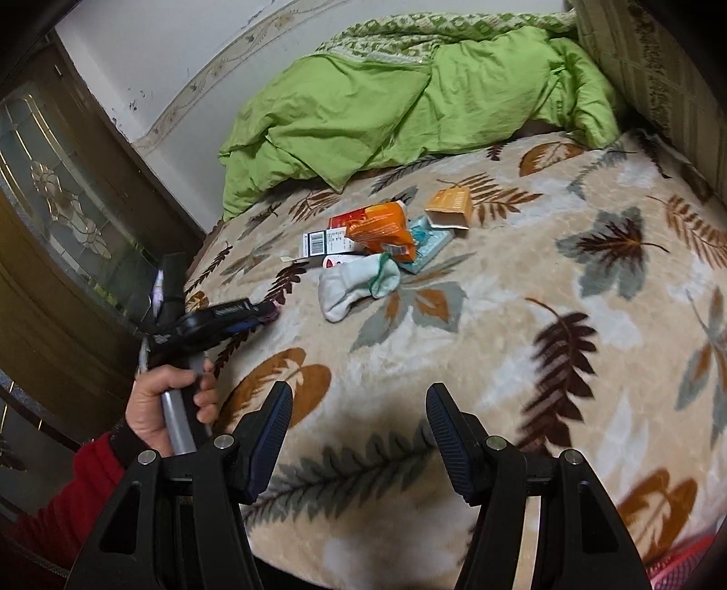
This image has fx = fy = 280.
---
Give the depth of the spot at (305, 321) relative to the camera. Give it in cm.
35 centimeters
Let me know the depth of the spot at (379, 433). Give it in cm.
21 centimeters
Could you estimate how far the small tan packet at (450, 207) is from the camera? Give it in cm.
29 centimeters
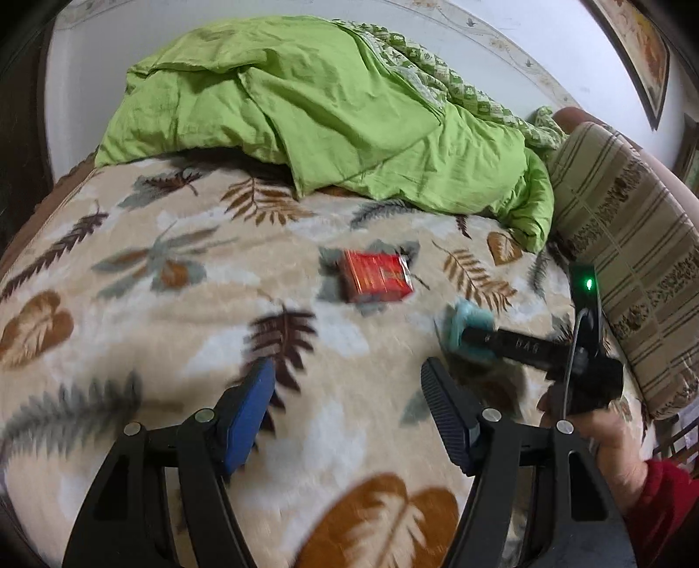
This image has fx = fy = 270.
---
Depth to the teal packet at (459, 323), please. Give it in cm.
28 centimeters
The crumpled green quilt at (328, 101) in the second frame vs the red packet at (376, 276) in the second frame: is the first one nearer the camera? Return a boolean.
false
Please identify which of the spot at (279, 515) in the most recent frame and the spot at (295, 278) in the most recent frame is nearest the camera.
the spot at (279, 515) in the most recent frame
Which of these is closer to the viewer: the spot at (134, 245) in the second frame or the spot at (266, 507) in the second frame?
the spot at (266, 507) in the second frame
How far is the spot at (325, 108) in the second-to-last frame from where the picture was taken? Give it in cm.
46 centimeters
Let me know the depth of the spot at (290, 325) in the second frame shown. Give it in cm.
24 centimeters
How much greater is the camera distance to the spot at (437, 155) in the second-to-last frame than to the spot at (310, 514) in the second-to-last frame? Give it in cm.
30 centimeters
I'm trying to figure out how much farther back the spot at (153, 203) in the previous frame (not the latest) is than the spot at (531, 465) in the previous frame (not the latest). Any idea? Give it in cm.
81 centimeters
